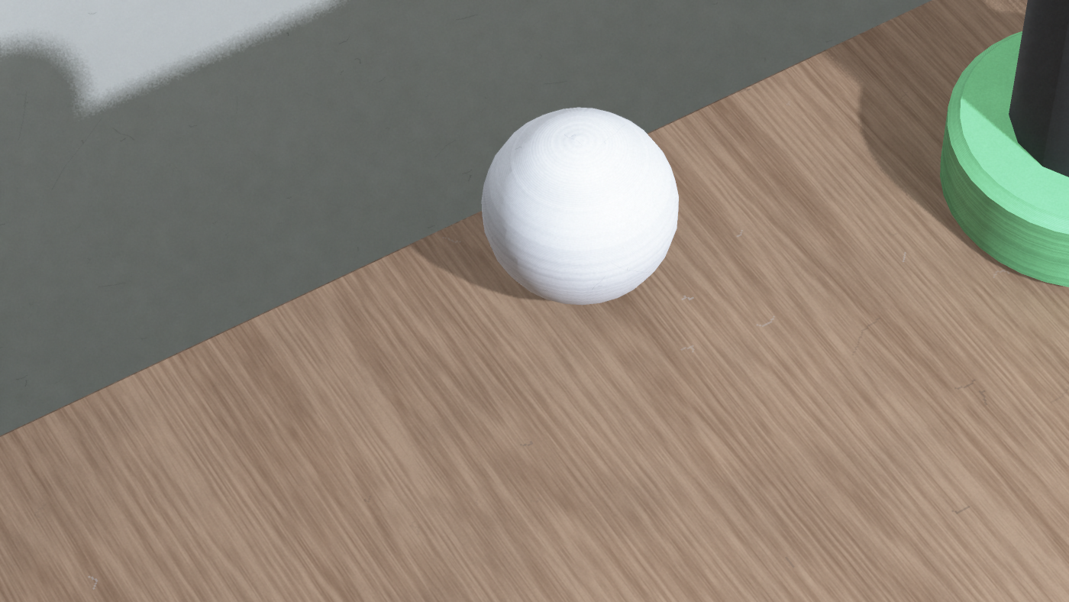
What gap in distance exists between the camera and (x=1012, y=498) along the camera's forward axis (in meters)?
0.937

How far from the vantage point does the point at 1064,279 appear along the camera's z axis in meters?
0.984

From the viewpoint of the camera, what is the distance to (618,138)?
95.2 centimetres

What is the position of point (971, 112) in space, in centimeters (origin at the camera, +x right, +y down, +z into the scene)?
(15.1, -6.5, 99.6)

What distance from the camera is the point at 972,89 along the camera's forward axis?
1.002m

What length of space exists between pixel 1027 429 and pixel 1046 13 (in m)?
0.137

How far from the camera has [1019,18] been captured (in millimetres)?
1072

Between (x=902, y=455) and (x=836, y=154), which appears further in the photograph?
(x=836, y=154)

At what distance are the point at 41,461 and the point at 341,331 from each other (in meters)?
0.111

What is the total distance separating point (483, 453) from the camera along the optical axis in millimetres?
951

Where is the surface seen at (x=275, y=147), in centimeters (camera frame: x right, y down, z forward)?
(-13.2, -7.8, 147.0)

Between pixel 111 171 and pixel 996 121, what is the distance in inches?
22.05

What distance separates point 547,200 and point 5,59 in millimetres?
462

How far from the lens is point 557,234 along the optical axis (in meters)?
0.943

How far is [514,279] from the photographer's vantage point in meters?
0.974

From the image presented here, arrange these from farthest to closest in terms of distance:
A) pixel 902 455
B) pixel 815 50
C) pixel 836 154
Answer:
pixel 815 50 > pixel 836 154 > pixel 902 455

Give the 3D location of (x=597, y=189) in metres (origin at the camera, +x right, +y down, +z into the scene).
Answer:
(0.021, -0.036, 0.941)

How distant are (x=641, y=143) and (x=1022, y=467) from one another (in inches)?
6.49

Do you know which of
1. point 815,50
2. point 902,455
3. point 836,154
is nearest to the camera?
point 902,455

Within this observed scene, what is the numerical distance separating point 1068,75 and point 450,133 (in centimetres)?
63.7

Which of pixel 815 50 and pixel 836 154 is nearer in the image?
pixel 836 154

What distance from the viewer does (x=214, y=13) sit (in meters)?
1.378
